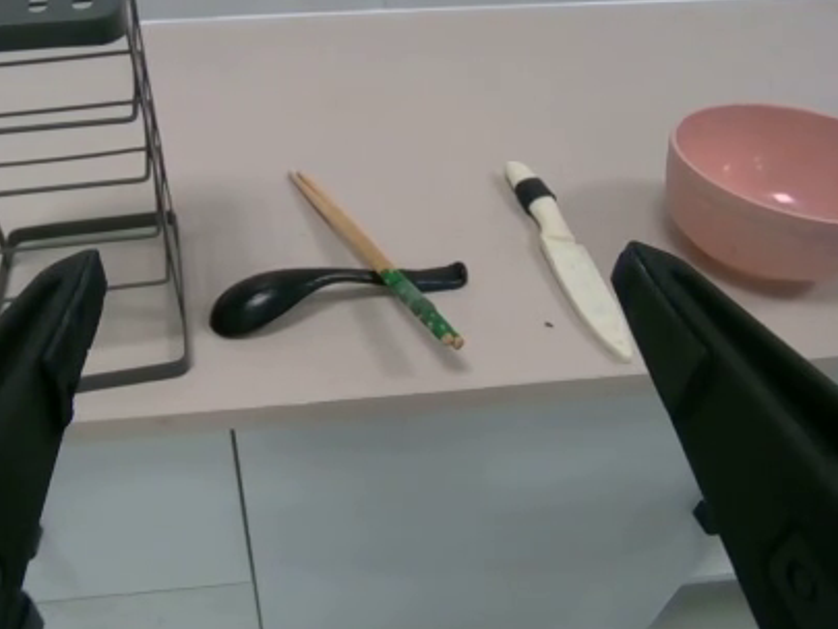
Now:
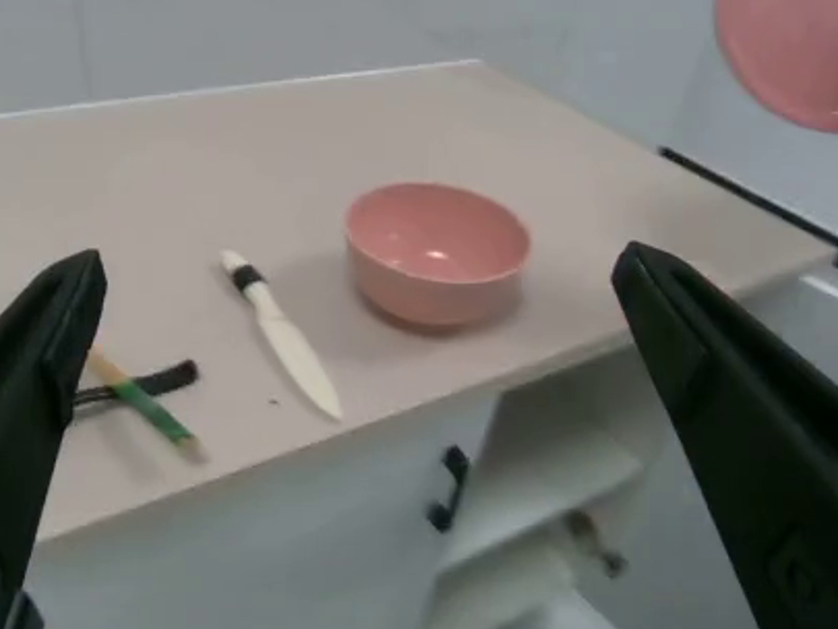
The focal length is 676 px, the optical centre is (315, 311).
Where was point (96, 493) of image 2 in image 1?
[341, 374]
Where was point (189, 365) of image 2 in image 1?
[459, 268]
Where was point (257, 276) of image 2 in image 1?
[546, 191]
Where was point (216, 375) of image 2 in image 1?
[486, 285]
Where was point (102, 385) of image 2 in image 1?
[366, 269]
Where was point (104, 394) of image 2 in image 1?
[368, 277]
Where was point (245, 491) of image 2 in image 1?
[498, 414]
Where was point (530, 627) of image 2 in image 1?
out of view
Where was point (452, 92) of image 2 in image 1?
[822, 24]
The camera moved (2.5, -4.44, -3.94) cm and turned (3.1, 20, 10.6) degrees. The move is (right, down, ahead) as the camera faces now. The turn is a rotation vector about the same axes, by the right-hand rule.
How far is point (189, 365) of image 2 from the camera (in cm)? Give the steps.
In image 1: (459, 268)
Lens distortion: small
Corrected for the turn = (459, 268) rotated by (-3.1, -20, -10.6) degrees = (215, 301)
Parallax in y = 301 - 365 = -64 px
Pixels from centre = 301 - 311 = -10 px
Depth = (focal length · move down - pixels from centre · move ahead) / parallax = (676 · (-4.44) - (-10) · (-3.94)) / (-64) = (-3001.44 - 39.4) / (-64) = -3040.84 / (-64) = 47.5 cm
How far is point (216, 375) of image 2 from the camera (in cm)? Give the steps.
In image 1: (486, 285)
Lens distortion: small
Corrected for the turn = (486, 285) rotated by (-3.1, -20, -10.6) degrees = (243, 313)
Parallax in y = 313 - 375 = -62 px
Pixels from centre = 313 - 311 = 2 px
Depth = (focal length · move down - pixels from centre · move ahead) / parallax = (676 · (-4.44) - 2 · (-3.94)) / (-62) = (-3001.44 - (-7.88)) / (-62) = -2993.56 / (-62) = 48.3 cm
